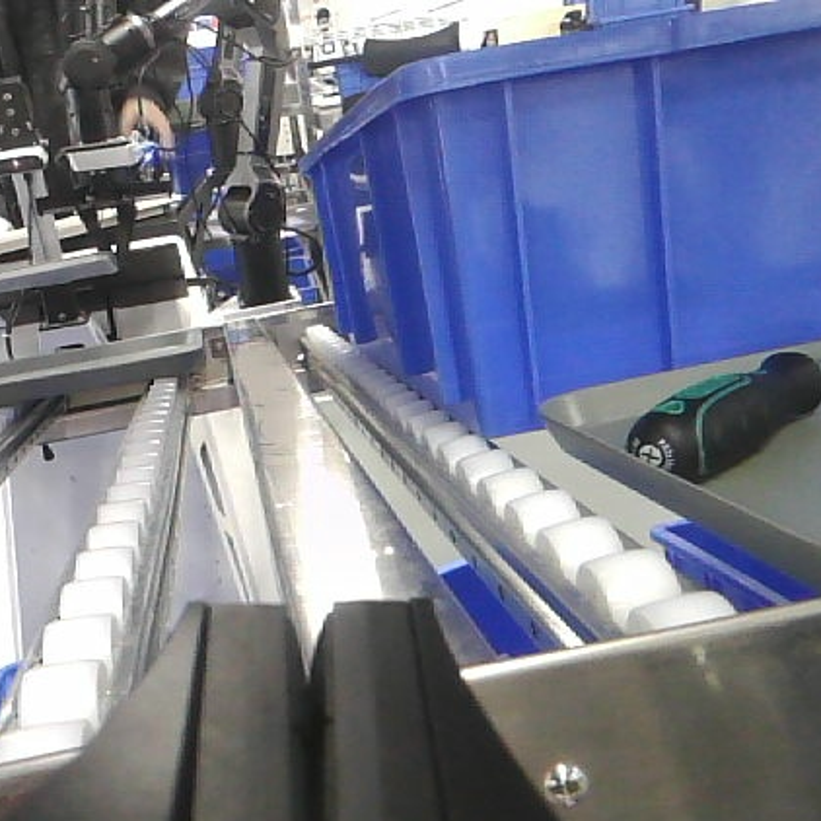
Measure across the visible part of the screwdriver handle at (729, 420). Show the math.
Physical span: about 3.1 cm
Edges: (708, 377), (747, 456)
Apparent span = sqrt((747 - 708)^2 + (456 - 377)^2) = 88 px
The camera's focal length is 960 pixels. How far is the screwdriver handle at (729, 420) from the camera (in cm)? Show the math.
Depth = focal length * physical span / apparent span = 960 * 3.1 / 88 = 33.8 cm
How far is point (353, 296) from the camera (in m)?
0.76
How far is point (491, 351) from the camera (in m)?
0.44
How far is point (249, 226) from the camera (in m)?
1.31
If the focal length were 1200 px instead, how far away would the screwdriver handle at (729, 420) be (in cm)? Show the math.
Depth = focal length * physical span / apparent span = 1200 * 3.1 / 88 = 42.3 cm
